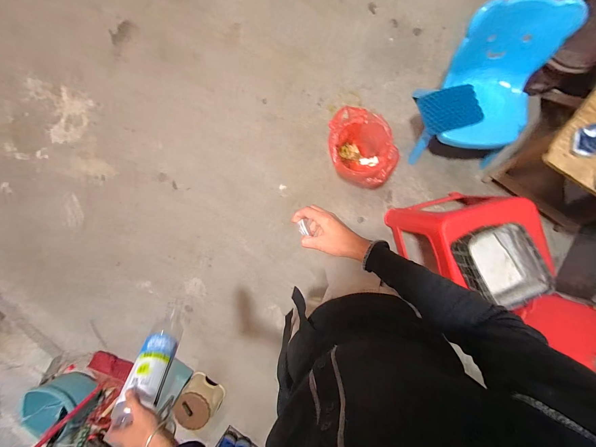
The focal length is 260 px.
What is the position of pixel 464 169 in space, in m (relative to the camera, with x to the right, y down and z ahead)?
(0.845, -0.273, 1.309)

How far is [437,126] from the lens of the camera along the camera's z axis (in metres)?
1.019

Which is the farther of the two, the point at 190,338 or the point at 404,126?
the point at 190,338

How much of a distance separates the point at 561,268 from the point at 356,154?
1153 mm

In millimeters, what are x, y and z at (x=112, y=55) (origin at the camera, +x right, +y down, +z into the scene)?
(-1019, -921, 1412)

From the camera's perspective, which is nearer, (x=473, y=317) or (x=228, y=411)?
(x=473, y=317)

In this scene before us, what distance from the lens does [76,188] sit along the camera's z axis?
149.8cm

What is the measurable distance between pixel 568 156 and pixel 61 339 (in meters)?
2.419

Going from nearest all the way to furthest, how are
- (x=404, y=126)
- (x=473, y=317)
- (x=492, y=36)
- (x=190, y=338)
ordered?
(x=473, y=317)
(x=492, y=36)
(x=404, y=126)
(x=190, y=338)

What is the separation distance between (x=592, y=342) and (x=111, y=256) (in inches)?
91.15

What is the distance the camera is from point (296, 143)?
1.347 meters

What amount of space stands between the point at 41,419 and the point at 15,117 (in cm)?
163.6

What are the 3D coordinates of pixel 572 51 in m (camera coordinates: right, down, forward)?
(1.165, -0.733, 1.095)

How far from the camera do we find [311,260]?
4.354 ft

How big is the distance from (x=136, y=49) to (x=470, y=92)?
1696 mm

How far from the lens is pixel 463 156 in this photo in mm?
1288

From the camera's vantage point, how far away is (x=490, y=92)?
3.393ft

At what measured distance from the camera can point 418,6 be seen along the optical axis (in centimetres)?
127.3

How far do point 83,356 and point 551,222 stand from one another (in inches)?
103.70

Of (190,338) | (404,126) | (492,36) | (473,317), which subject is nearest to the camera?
(473,317)

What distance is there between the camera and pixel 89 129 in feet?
4.901

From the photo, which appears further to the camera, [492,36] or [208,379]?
[208,379]

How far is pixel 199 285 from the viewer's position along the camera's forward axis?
1.430 metres
